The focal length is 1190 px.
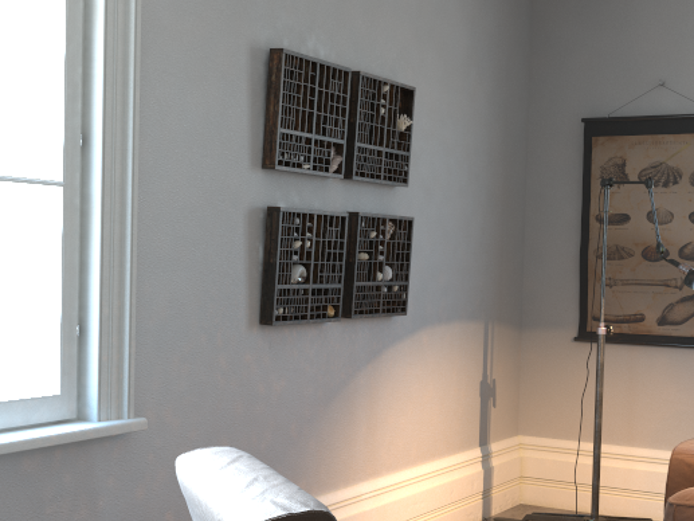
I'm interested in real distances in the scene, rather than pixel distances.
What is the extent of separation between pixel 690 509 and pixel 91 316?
2.46 metres

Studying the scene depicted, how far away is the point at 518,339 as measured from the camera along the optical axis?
246 inches

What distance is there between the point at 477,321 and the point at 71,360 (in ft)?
9.08

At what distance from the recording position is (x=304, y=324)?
4417 millimetres

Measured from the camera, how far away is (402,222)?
4.91 m

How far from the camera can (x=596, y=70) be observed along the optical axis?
6097 millimetres

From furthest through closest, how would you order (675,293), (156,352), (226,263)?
(675,293) > (226,263) > (156,352)

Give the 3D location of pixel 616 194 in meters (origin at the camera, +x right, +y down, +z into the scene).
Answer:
(1.35, -0.33, 5.99)

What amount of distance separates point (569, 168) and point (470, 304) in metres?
0.99

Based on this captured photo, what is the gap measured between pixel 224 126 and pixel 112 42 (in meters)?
0.60

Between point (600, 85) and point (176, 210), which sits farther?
point (600, 85)

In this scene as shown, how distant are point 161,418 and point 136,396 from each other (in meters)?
0.15

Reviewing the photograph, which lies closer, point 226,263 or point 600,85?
point 226,263

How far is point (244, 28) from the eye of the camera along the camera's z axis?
4.05m

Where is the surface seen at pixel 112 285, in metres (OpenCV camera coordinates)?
(-0.69, 0.07, 3.47)

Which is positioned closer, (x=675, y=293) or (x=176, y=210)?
(x=176, y=210)

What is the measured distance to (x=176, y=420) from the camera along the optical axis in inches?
148

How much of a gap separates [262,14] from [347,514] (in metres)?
1.95

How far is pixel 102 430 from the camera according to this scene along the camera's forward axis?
3374mm

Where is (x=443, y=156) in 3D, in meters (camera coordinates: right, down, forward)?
(0.44, -0.47, 5.41)

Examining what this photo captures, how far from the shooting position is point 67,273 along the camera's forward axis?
3.39 m

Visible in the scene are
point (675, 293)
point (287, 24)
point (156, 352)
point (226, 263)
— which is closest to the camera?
point (156, 352)

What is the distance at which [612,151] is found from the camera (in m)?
6.00
